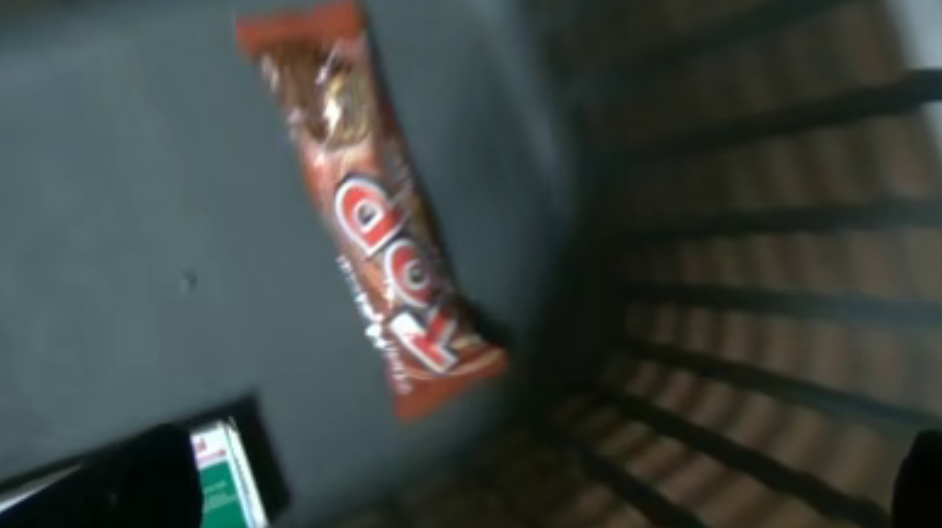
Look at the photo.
**If the green-and-white packet near <220, 482> were nudged slightly rightward in the image, would it get farther sideways from the bar near <366, 205>?**
No

**Suppose the picture is drawn on a screen starting at its bottom row. Which shows up first, the green-and-white packet near <220, 482> or the bar near <366, 205>?**
The green-and-white packet

**If the bar near <366, 205> were spun around to face directly away from the green-and-white packet near <220, 482>, which side of the picture would it be facing, left or right?**
Right

